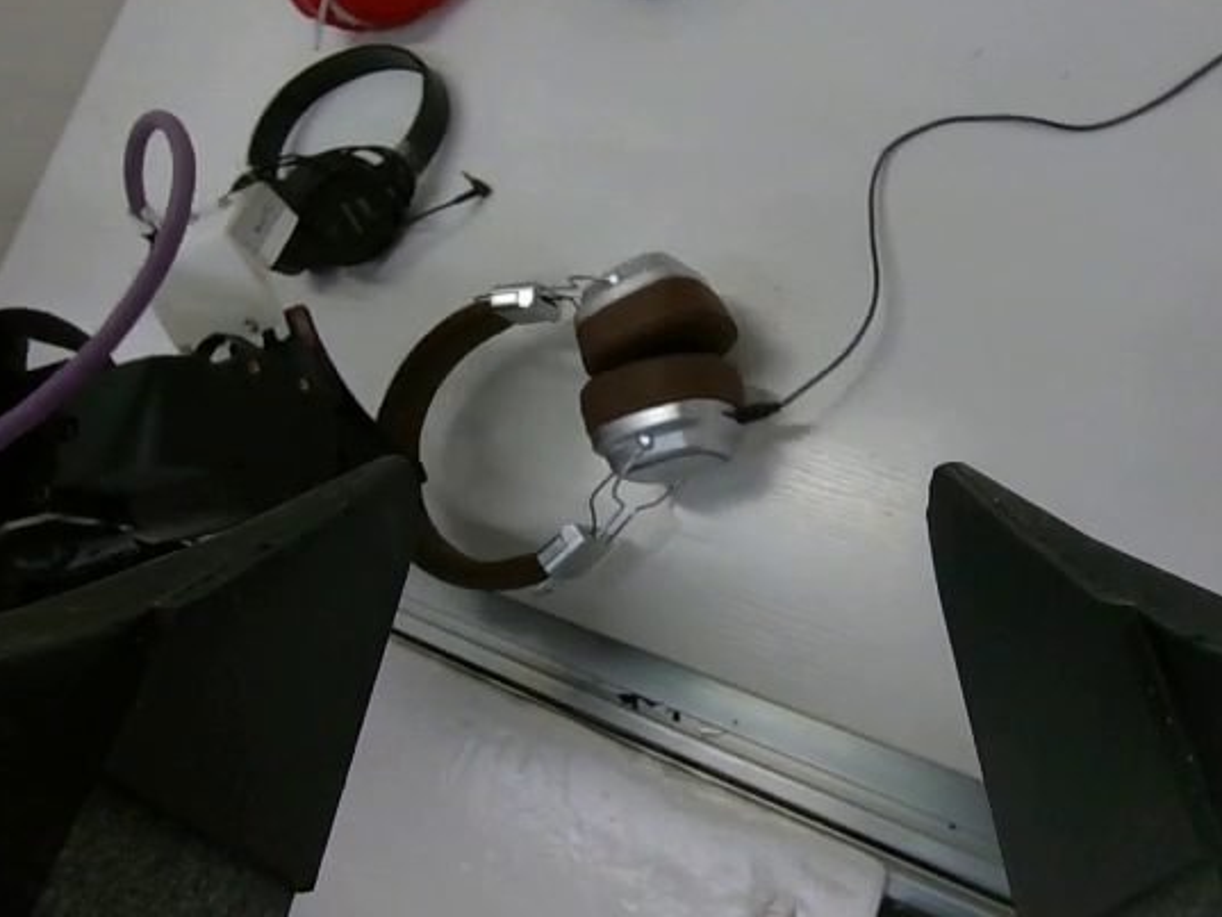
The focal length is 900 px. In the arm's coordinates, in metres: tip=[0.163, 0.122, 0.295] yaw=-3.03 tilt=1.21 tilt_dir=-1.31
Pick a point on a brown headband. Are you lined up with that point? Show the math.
Brown headband: pixel (479, 324)
Where the gripper would land, going straight down: (936, 587)
Error right in the picture ≈ -0.224 m
Error up in the picture ≈ 0.141 m
Picture right, in the arm's axes = (cos(yaw), sin(yaw)) = (cos(-3.03), sin(-3.03)) = (-0.994, -0.111)
Picture up, in the arm's axes = (-sin(yaw), cos(yaw)) = (0.111, -0.994)
Move = error right × picture right + error up × picture up = -0.224 × (-0.994, -0.111) + 0.141 × (0.111, -0.994) = (0.238, -0.115) m
Target = tip + move = (0.163, 0.122) + (0.238, -0.115) = (0.401, 0.007) m
Distance to move = √(0.238² + (-0.115)²) = 0.264 m
Lined up (within 0.02 m)? 0.264 ≥ 0.02, so no
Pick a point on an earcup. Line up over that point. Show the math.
Earcup: pixel (674, 315)
Where the gripper would land, going straight down: (936, 587)
Error right in the picture ≈ -0.097 m
Error up in the picture ≈ 0.119 m
Picture right, in the arm's axes = (cos(yaw), sin(yaw)) = (cos(-3.03), sin(-3.03)) = (-0.994, -0.111)
Picture up, in the arm's axes = (-sin(yaw), cos(yaw)) = (0.111, -0.994)
Move = error right × picture right + error up × picture up = -0.097 × (-0.994, -0.111) + 0.119 × (0.111, -0.994) = (0.110, -0.108) m
Target = tip + move = (0.163, 0.122) + (0.110, -0.108) = (0.273, 0.014) m
Distance to move = √(0.110² + (-0.108)²) = 0.154 m
Lined up already (within 0.02 m)? 0.154 ≥ 0.02, so no
